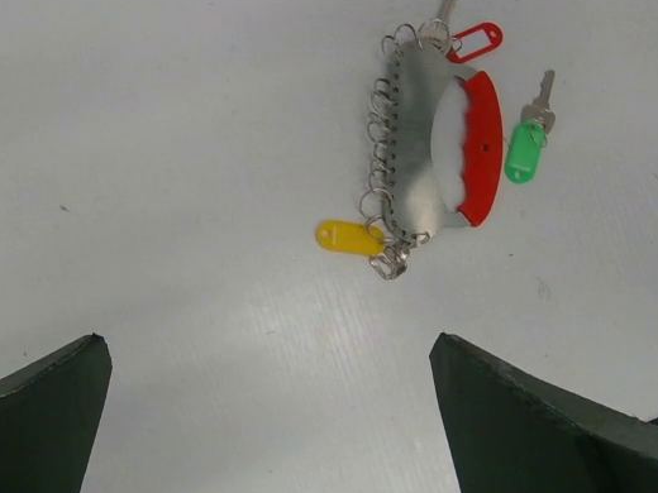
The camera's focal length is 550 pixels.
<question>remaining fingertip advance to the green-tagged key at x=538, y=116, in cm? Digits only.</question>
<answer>28.1</answer>
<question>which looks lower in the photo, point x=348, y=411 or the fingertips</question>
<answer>point x=348, y=411</answer>
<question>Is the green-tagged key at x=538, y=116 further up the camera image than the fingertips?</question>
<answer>yes</answer>
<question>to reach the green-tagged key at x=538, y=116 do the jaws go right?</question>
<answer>yes</answer>
